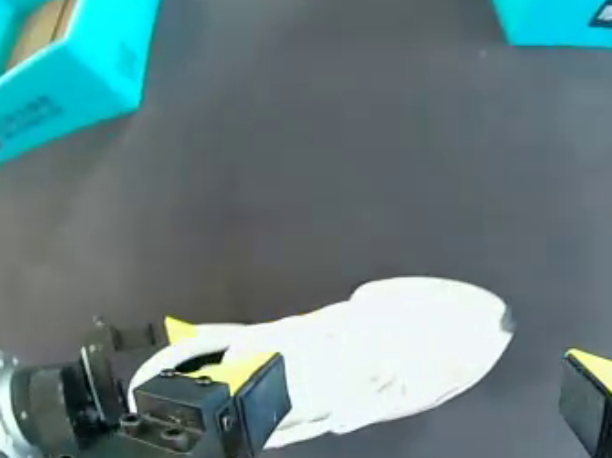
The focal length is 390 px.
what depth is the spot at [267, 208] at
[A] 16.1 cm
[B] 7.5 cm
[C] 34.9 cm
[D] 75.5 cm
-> [C]
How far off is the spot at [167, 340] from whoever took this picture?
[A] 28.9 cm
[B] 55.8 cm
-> [A]
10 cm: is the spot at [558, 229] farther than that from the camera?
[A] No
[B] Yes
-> [B]
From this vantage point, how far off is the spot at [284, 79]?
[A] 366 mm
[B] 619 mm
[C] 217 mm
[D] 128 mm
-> [A]
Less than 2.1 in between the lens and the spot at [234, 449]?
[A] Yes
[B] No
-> [B]
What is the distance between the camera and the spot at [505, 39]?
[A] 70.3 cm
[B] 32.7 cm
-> [B]
